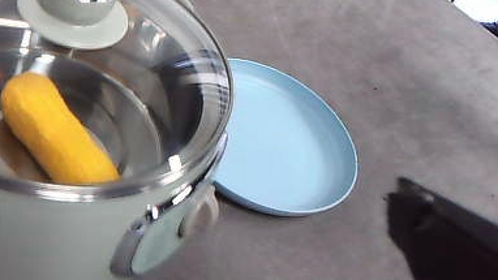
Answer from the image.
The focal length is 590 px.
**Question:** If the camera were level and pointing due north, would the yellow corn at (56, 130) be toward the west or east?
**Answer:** west

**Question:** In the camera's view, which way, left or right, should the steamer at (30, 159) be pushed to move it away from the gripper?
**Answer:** left

